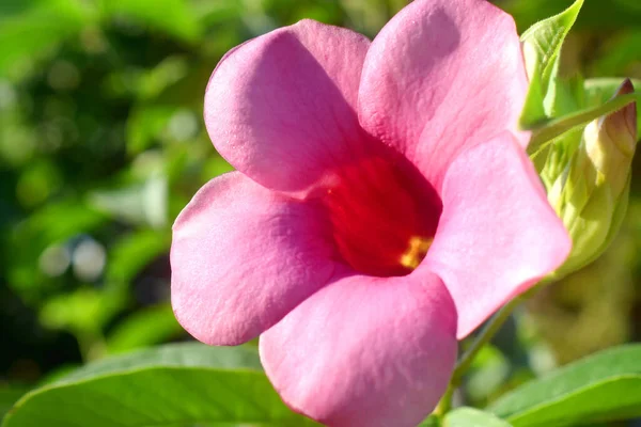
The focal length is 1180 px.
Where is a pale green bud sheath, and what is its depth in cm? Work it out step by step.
Pixel: (597, 184)
Endpoints: (569, 271), (627, 79)
Span in the image = √((627 − 569)² + (271 − 79)²) = 201 px
Physical span ≈ 3.2 cm
Depth = focal length × physical span / span in the image = 1180 × 3.2 / 201 = 18.8 cm
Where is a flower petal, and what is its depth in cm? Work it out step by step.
Pixel: (495, 231)
Endpoints: (473, 329), (507, 132)
Span in the image = √((507 − 473)² + (329 − 132)²) = 200 px
Physical span ≈ 2.8 cm
Depth = focal length × physical span / span in the image = 1180 × 2.8 / 200 = 16.5 cm
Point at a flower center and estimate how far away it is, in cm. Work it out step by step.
Pixel: (381, 215)
Endpoints: (366, 158), (397, 274)
Span in the image = √((397 − 366)² + (274 − 158)²) = 120 px
Physical span ≈ 2.2 cm
Depth = focal length × physical span / span in the image = 1180 × 2.2 / 120 = 21.6 cm
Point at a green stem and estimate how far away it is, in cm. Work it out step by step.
Pixel: (480, 344)
Endpoints: (434, 412), (550, 275)
Span in the image = √((550 − 434)² + (412 − 275)²) = 180 px
Physical span ≈ 3.3 cm
Depth = focal length × physical span / span in the image = 1180 × 3.3 / 180 = 21.6 cm
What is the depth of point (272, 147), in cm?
19.6
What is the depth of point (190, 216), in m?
0.20
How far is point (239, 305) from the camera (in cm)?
18.4
